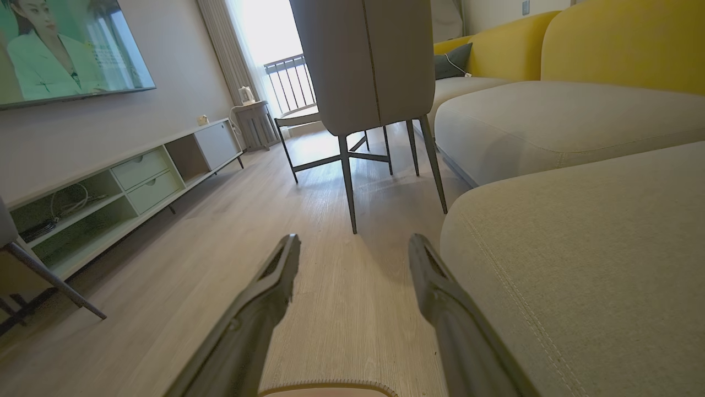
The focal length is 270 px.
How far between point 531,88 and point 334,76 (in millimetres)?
847

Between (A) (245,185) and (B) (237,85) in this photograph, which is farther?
(B) (237,85)

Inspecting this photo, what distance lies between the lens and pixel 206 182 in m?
2.668

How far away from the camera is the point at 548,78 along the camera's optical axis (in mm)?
1470

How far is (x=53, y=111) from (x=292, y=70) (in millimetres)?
2638

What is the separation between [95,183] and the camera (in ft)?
4.730

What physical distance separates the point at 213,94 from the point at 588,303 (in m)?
3.720

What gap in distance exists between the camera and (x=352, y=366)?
616 millimetres

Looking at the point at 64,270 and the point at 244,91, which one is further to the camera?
the point at 244,91

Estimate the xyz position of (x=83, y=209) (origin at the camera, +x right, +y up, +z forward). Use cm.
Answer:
(-139.2, -6.6, 136.9)

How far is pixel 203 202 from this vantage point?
2.095m

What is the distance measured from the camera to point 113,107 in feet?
6.181

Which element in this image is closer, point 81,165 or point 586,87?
point 586,87

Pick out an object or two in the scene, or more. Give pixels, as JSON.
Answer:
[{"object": "laundry basket", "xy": [327, 392]}]

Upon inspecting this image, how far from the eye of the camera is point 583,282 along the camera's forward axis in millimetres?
268

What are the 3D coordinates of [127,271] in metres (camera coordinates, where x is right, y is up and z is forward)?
(-1.134, -0.379, 1.345)

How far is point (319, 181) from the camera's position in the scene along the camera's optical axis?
1.828m

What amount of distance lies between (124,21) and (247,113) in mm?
1437
